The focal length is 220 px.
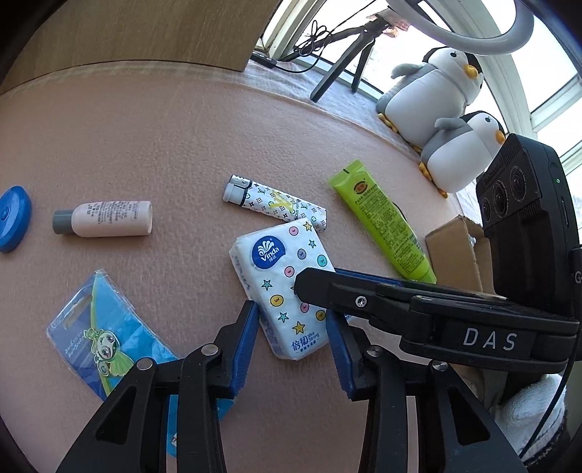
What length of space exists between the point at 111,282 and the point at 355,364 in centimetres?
13.3

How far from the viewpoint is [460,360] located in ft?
0.154

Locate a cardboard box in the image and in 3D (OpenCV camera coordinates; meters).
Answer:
[455,247], at (0.201, -0.001, 0.224)

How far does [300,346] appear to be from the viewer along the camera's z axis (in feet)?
0.379

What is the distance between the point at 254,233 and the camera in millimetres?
124

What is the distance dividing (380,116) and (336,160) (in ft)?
0.891

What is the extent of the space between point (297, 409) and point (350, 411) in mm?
47

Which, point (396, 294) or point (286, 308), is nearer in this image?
point (396, 294)

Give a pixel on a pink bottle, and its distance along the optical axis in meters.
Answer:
(109, 218), 0.094 meters

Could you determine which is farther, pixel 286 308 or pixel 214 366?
pixel 286 308

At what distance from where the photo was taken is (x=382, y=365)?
0.069 m

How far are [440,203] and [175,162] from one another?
1.432 feet

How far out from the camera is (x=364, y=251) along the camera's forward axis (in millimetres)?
200

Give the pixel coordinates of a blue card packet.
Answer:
(106,335)

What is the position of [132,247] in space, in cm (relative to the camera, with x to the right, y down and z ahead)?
(-9.7, 0.0, 11.1)

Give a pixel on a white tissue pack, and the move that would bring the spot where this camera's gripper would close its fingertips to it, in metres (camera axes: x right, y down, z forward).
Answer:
(280, 277), offset (-0.006, -0.019, -0.009)

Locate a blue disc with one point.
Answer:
(13,218)

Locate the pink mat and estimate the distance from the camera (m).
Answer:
(164, 146), 0.145 m

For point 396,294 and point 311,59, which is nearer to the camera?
point 396,294

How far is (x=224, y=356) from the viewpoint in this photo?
3.01 inches

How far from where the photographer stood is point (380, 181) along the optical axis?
0.873 ft

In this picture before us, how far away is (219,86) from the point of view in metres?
0.203

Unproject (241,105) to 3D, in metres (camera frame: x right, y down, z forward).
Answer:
(-0.055, -0.155, 0.203)
